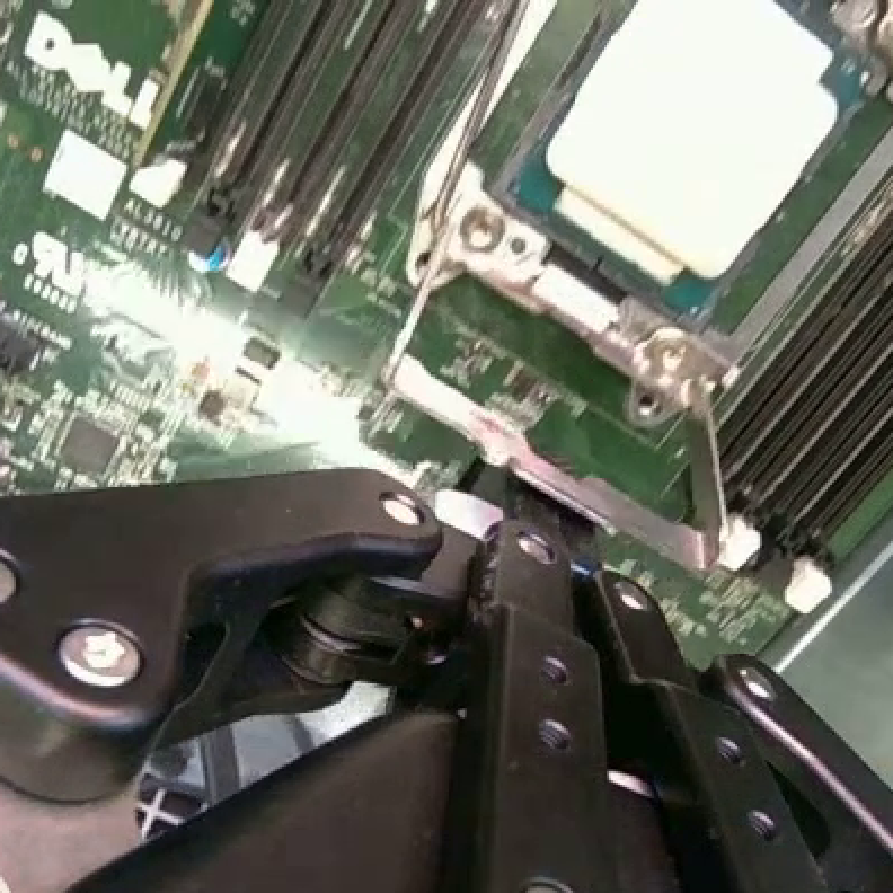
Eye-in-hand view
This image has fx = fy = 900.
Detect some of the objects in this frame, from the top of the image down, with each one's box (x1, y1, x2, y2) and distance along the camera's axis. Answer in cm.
- black ram slot: [302, 0, 494, 289]; 16.8 cm
- black ram slot: [268, 0, 422, 246]; 17.6 cm
- black ram slot: [203, 0, 343, 187]; 16.4 cm
- black ram slot: [214, 2, 361, 235]; 17.2 cm
- metal cpu socket bracket: [386, 165, 758, 573]; 18.9 cm

